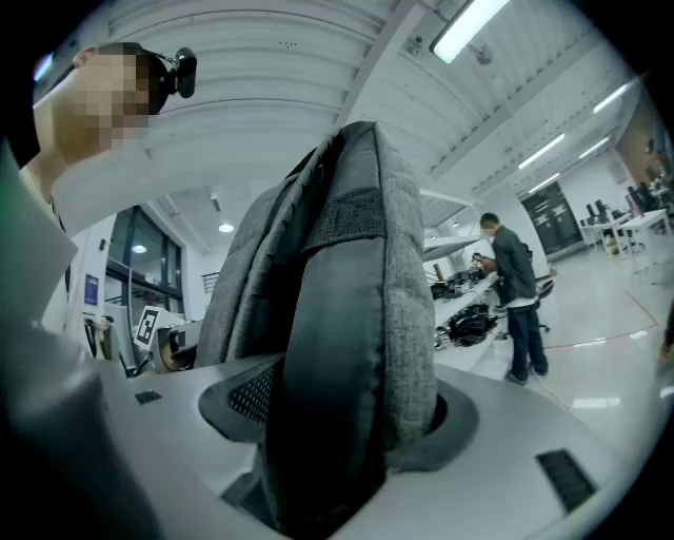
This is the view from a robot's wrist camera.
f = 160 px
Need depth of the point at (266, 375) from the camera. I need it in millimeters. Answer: 68 millimeters
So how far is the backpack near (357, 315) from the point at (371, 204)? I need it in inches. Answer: 2.5 inches
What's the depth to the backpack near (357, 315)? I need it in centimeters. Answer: 6.7 centimeters
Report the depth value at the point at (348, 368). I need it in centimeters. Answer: 6.1 centimeters
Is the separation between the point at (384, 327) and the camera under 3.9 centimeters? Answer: nope
